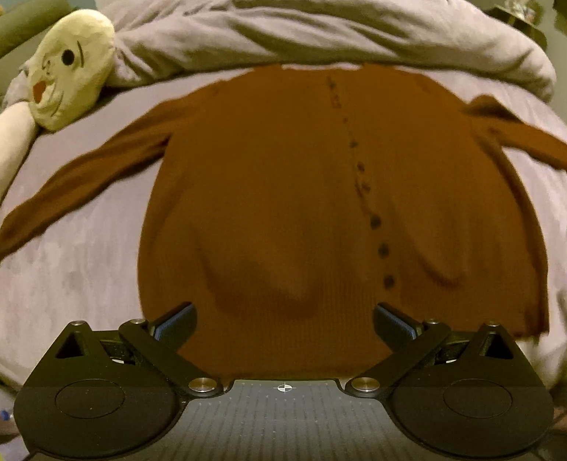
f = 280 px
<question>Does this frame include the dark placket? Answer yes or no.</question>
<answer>Yes</answer>
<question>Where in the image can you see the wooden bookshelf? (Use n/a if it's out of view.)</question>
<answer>n/a</answer>
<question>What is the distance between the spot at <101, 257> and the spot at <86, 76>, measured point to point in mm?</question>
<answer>457 mm</answer>
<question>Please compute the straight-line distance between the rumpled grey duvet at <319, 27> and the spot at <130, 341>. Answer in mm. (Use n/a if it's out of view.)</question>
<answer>609 mm</answer>
